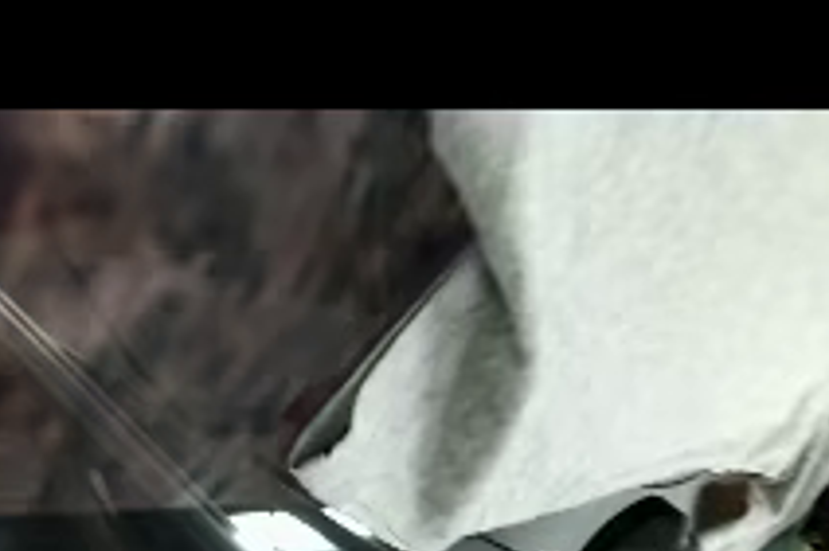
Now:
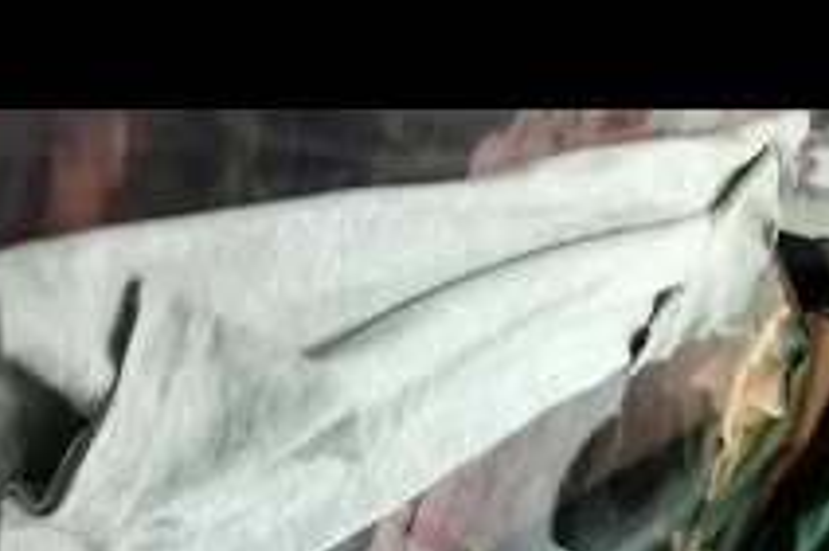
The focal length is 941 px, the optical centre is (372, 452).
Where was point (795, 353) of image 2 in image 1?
out of view
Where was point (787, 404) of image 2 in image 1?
out of view
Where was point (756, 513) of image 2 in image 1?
out of view
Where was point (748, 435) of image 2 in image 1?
out of view
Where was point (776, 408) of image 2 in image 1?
out of view
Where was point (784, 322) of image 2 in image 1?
out of view
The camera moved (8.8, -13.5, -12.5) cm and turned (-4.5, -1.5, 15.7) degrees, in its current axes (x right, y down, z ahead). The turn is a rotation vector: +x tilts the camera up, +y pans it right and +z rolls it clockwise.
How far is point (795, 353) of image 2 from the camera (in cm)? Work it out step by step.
Match in image 1: out of view, so can't triangulate
Depth ≈ 93.9 cm
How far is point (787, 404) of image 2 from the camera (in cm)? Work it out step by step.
Match in image 1: out of view, so can't triangulate
Depth ≈ 96.0 cm
